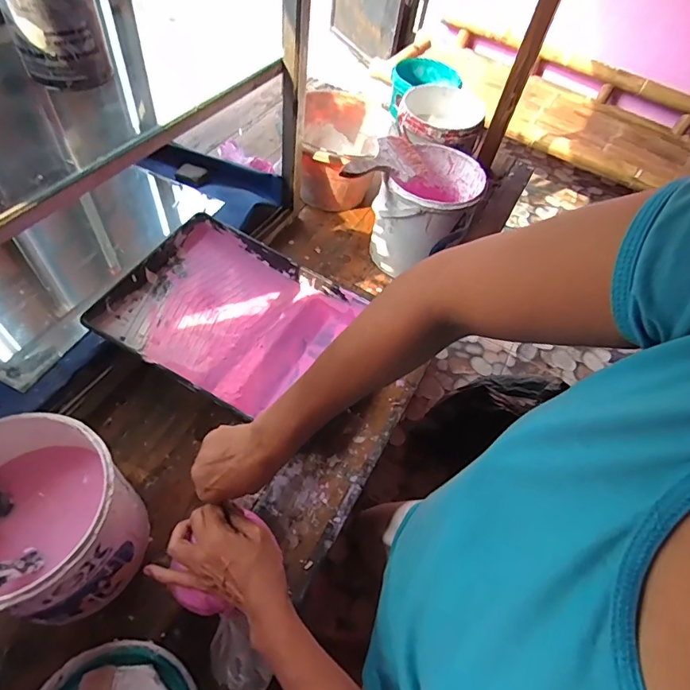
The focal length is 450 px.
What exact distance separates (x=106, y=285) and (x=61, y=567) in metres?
1.00

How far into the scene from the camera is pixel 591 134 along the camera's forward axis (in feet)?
7.12

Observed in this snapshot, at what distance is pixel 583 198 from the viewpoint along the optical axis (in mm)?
2403

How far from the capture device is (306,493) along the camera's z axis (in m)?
0.64

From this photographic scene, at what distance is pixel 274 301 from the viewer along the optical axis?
766 mm

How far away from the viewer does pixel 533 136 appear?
83.90 inches

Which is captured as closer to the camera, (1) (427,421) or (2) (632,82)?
(1) (427,421)

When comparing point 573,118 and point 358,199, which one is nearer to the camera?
point 358,199

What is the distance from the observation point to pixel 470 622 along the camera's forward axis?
0.23 metres

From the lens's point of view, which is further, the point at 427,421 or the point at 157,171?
the point at 427,421

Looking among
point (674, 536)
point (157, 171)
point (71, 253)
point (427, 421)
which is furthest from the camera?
point (427, 421)

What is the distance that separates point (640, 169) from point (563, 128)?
408 mm

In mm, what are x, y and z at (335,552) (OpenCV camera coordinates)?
(-27, 569, 1251)

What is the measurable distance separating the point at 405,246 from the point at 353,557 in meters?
0.88

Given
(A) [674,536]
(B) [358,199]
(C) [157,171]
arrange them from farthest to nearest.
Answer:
(B) [358,199], (C) [157,171], (A) [674,536]

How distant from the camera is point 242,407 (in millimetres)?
677

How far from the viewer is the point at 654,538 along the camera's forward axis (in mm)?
178

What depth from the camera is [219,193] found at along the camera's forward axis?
918 millimetres

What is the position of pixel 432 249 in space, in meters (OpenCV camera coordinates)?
(0.161, -0.177, 0.841)

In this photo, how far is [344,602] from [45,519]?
89.7 cm

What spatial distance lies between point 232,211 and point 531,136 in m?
1.80

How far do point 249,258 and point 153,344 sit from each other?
0.22 m

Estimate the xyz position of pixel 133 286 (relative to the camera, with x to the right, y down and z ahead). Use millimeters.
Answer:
(-326, -90, 699)
